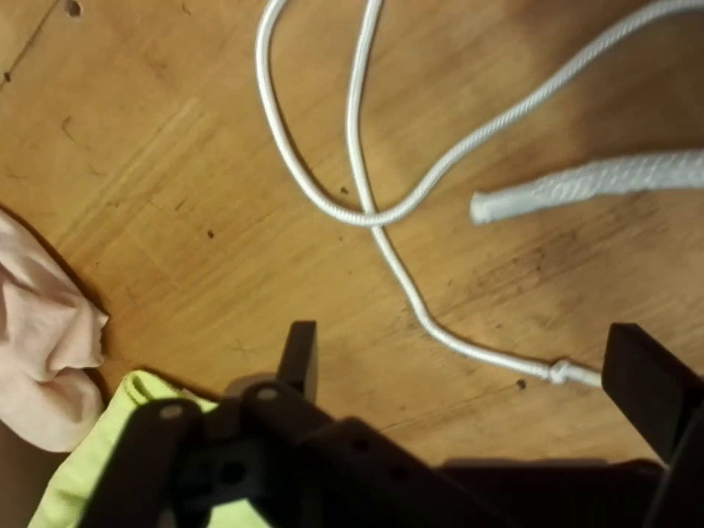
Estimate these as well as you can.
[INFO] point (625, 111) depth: 0.215 metres
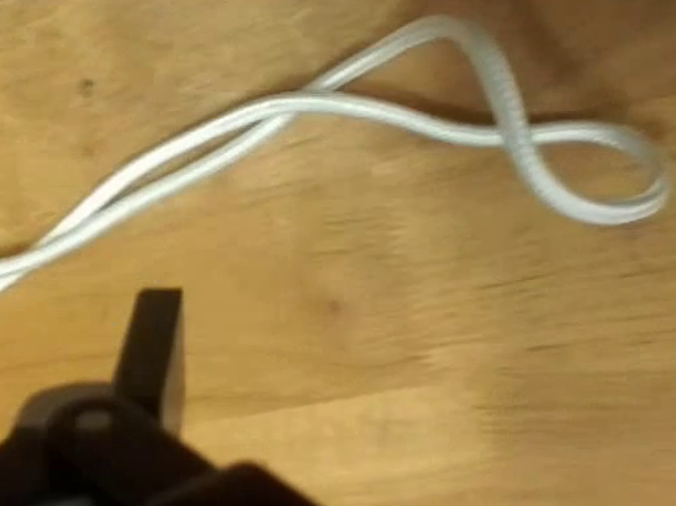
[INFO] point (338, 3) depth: 0.277 metres
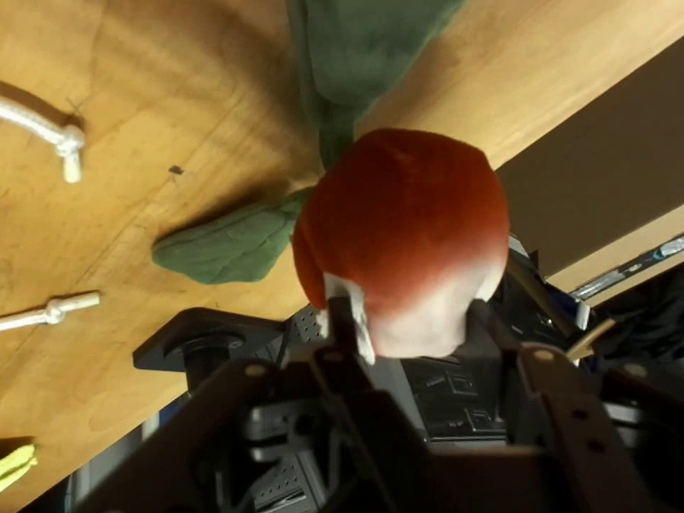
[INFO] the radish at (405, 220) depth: 0.155 metres
